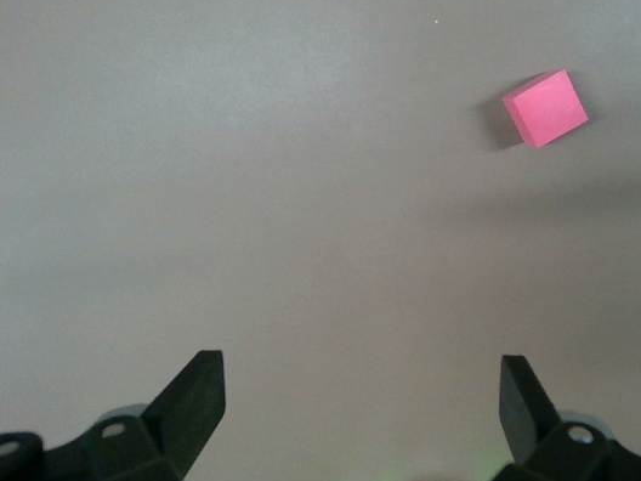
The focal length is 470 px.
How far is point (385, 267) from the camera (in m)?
0.597
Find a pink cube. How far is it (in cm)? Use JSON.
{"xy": [546, 109], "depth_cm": 48.5}
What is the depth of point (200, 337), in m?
0.634
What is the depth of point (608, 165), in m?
0.553
